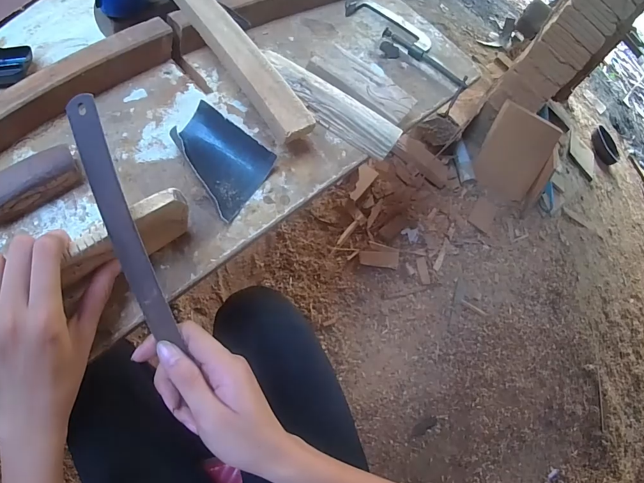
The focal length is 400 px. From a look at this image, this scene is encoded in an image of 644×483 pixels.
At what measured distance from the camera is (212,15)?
0.361 metres

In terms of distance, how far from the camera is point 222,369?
267mm

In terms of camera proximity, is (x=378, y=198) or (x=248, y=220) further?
(x=378, y=198)

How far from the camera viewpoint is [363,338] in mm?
1140

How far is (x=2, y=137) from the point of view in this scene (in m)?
0.279

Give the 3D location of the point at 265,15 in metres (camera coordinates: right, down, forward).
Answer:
(-0.066, -0.289, 0.440)

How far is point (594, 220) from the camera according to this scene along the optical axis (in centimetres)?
176.2

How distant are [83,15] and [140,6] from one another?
127mm

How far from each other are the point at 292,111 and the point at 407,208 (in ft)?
3.367

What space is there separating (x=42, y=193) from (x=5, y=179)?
37 mm

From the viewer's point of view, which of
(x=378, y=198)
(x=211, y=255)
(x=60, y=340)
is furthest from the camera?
(x=378, y=198)

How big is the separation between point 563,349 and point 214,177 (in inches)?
62.08

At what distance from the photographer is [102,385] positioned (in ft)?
1.335

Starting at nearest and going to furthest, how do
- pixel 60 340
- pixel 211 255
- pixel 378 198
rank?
pixel 60 340, pixel 211 255, pixel 378 198

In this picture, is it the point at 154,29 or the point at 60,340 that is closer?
the point at 60,340

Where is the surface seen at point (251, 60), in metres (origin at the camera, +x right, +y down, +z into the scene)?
(-0.067, -0.180, 0.357)

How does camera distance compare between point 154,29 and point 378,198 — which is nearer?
point 154,29

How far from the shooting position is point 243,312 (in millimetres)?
499

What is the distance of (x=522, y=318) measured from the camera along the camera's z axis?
1.342 meters

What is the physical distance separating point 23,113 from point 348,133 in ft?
1.106

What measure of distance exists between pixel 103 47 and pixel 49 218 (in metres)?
0.182

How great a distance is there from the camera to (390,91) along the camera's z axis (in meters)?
0.430

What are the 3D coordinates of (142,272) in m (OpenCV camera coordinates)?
(-0.118, 0.021, 0.240)
